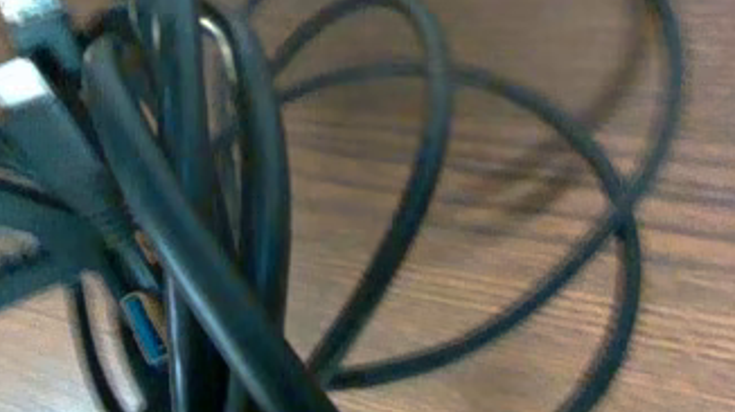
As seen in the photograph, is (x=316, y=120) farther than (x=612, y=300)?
Yes

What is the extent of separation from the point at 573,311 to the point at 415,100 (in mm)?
90

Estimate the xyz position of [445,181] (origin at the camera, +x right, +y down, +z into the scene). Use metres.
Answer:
(0.025, -0.009, 0.260)

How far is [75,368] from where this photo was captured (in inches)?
12.48

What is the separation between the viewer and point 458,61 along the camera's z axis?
265mm

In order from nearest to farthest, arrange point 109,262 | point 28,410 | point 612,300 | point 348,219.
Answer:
point 109,262 → point 612,300 → point 348,219 → point 28,410

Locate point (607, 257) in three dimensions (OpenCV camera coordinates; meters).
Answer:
(0.070, 0.015, 0.234)

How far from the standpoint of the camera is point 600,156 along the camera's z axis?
9.45 inches

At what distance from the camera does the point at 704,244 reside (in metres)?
0.224

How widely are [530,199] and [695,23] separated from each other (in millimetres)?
70

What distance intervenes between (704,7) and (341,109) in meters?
0.120

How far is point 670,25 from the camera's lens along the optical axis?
0.781 feet

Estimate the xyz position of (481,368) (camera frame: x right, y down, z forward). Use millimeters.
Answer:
(35, 52, 243)

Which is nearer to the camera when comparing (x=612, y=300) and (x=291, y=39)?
(x=612, y=300)

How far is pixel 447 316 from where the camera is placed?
25.1cm

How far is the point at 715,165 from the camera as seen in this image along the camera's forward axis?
0.227m

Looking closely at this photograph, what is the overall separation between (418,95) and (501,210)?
52 millimetres

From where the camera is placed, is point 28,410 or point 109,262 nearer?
point 109,262

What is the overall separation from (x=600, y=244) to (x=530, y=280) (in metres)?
0.023

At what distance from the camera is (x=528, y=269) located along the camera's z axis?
0.797 ft

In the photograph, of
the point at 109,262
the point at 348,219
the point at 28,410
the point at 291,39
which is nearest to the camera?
the point at 109,262

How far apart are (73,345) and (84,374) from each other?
0.054 ft

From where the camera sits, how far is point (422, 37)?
10.50 inches
